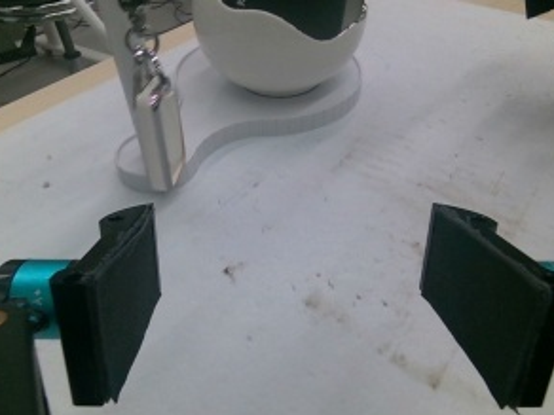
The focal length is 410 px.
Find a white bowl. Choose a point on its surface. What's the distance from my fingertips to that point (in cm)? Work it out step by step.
Where the fingertips would meet: at (289, 254), depth ≈ 11.4 cm
White bowl: at (279, 48), depth ≈ 28.0 cm
Ahead = object depth - fingertip depth = 28.0 - 11.4 = 16.6 cm
Right of the fingertips ≈ 0.8 cm
Down from the fingertips ≈ -13.0 cm
Distance = √(ahead² + right² + down²) = √(16.6² + 0.8² + (-13.0)²) = 21.1 cm
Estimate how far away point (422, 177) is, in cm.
28.8
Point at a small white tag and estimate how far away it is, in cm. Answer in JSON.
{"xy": [160, 133], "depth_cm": 25.3}
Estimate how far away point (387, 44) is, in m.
0.43
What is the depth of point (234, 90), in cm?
34.7
